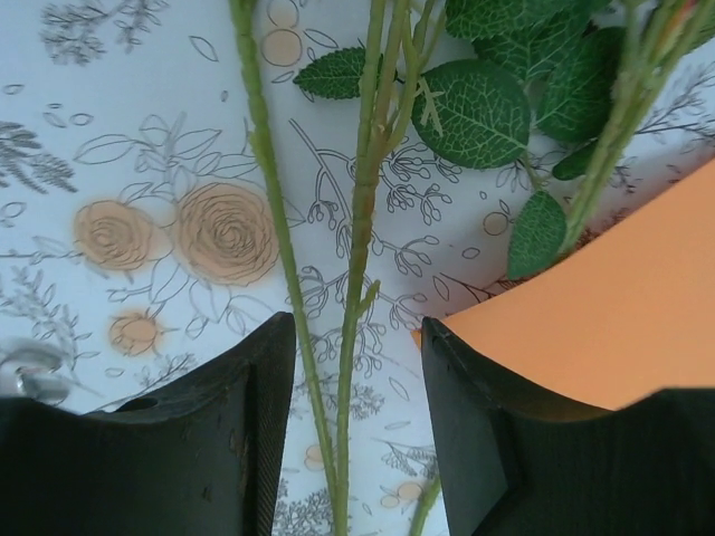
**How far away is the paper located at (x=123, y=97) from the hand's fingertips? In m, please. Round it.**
0.11

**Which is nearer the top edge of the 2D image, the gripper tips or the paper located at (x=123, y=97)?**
the paper located at (x=123, y=97)

